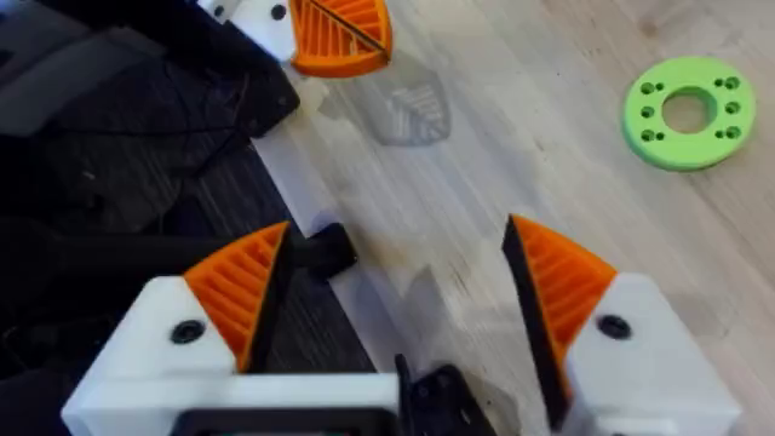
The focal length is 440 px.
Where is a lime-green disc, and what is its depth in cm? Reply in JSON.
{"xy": [698, 76], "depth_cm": 34.4}
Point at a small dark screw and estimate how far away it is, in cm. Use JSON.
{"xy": [612, 325], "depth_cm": 12.2}
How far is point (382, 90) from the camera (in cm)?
44.3
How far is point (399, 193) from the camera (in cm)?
42.6
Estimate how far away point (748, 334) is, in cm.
33.3
